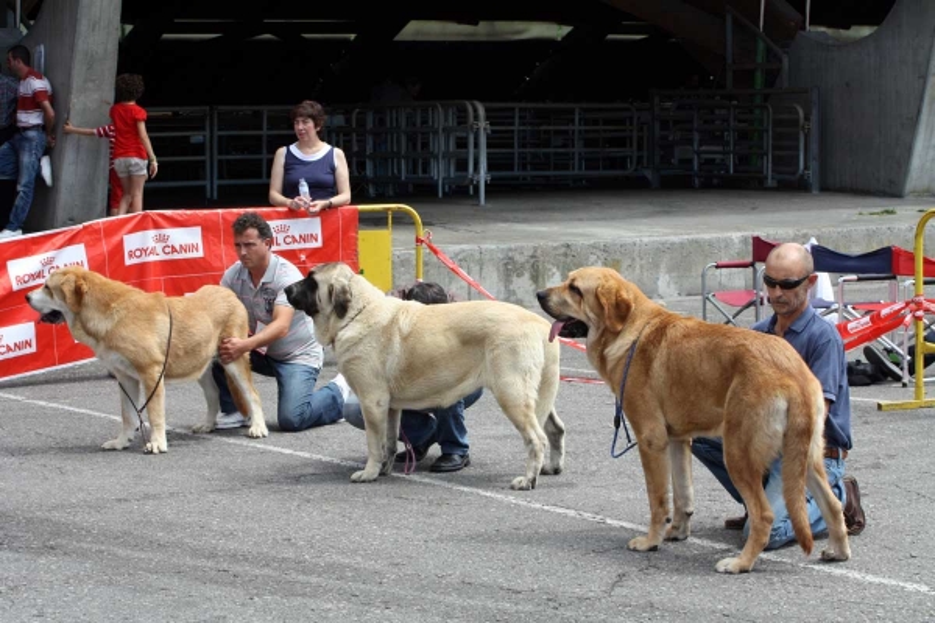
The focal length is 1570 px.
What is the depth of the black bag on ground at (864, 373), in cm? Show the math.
Opposite edges: (847, 377), (886, 378)
True span parallel to the image plane ≈ 28.2 cm
Span in pixels = √((886 - 847)² + (378 - 377)²) = 39 px
Depth = focal length × true span / span in pixels = 1570 × 28.2 / 39 = 1135.2 cm
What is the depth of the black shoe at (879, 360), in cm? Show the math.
Opposite edges: (865, 346), (901, 379)
True span parallel to the image plane ≈ 35.3 cm
Span in pixels = √((901 - 865)² + (379 - 346)²) = 49 px
Depth = focal length × true span / span in pixels = 1570 × 35.3 / 49 = 1131.0 cm
